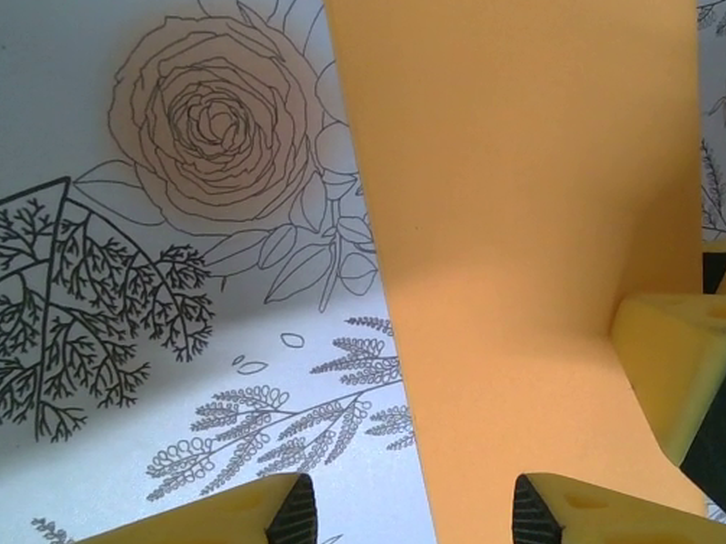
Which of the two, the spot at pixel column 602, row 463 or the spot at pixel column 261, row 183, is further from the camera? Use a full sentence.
Between the spot at pixel column 602, row 463 and the spot at pixel column 261, row 183, the one lying at greater depth is the spot at pixel column 602, row 463.
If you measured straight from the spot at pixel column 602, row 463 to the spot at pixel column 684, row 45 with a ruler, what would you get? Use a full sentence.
The estimated distance from the spot at pixel column 684, row 45 to the spot at pixel column 602, row 463 is 12.4 centimetres.
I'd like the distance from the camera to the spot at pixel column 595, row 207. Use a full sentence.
The distance from the camera to the spot at pixel column 595, row 207 is 14.5 centimetres.
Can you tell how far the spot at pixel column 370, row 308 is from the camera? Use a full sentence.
The distance between the lens and the spot at pixel column 370, row 308 is 13.1 centimetres.
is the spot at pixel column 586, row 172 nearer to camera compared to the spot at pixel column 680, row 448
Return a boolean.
False
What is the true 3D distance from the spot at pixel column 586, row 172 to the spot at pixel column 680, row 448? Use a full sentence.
The distance of the spot at pixel column 586, row 172 from the spot at pixel column 680, row 448 is about 7.1 centimetres.
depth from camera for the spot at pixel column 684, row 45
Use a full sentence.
The spot at pixel column 684, row 45 sits 15.3 centimetres from the camera.
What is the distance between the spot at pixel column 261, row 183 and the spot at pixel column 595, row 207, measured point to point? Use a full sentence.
The distance of the spot at pixel column 261, row 183 from the spot at pixel column 595, row 207 is about 8.6 centimetres.
